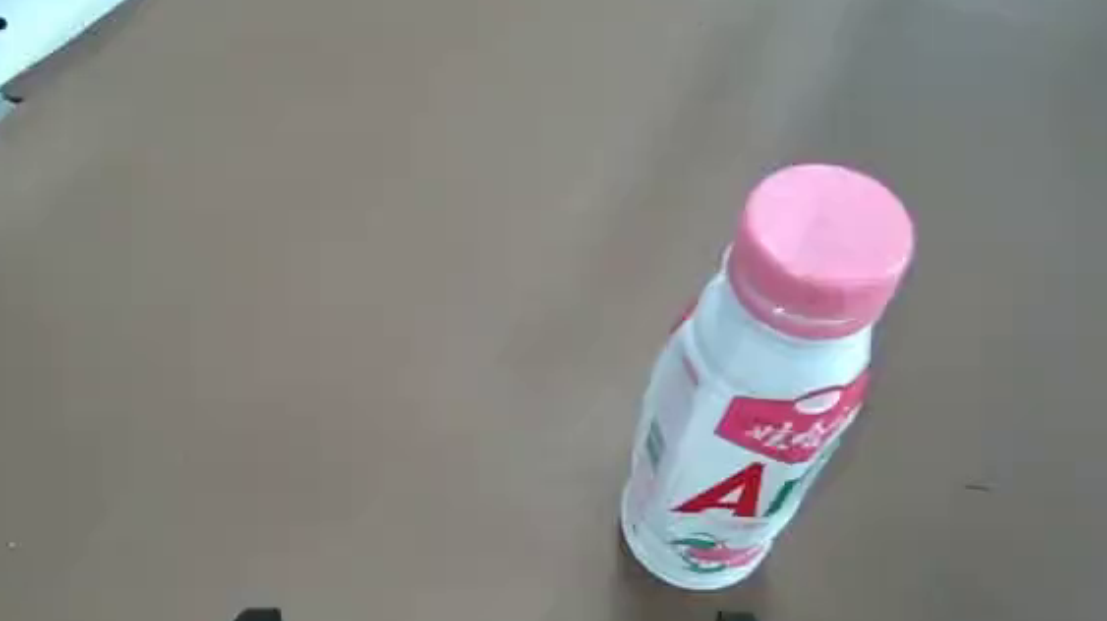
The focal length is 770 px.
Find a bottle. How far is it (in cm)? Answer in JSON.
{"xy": [761, 368], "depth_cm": 19.8}
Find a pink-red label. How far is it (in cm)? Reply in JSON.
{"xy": [787, 431], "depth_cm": 21.1}
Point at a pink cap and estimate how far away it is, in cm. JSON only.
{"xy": [822, 244], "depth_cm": 17.3}
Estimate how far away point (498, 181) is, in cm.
45.8
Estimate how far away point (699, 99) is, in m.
0.49
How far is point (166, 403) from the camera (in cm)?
38.3
